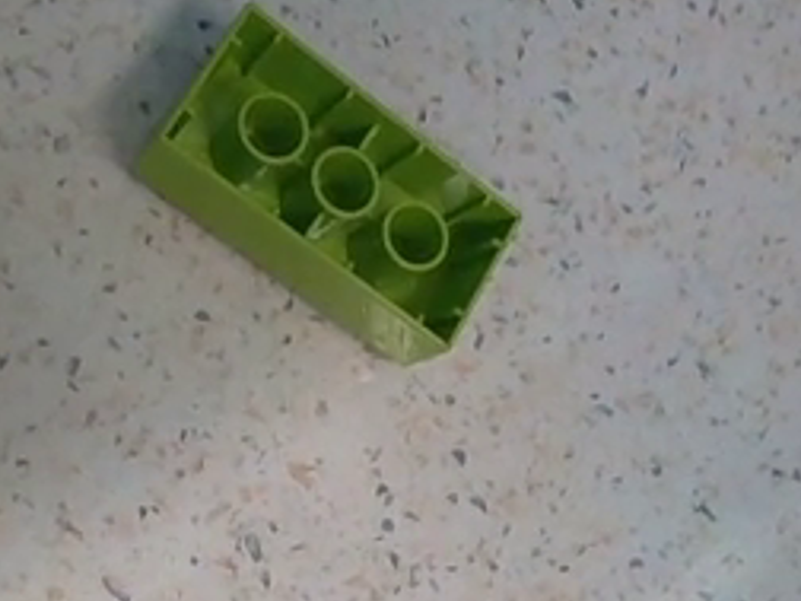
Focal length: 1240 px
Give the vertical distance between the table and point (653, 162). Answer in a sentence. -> Point (653, 162) is 0.0 cm above the table.
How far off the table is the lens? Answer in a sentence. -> The lens's height over the table is 21.6 cm.
